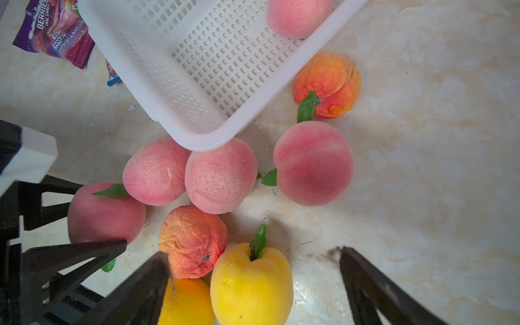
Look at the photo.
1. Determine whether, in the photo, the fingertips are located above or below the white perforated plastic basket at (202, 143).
below
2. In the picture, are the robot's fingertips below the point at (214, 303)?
no
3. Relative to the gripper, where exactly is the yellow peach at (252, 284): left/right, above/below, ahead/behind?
0.3 centimeters left, 7.7 centimeters down, 3.4 centimeters forward
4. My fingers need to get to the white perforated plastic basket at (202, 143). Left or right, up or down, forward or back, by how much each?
4.5 centimeters left, 2.9 centimeters up, 7.9 centimeters forward
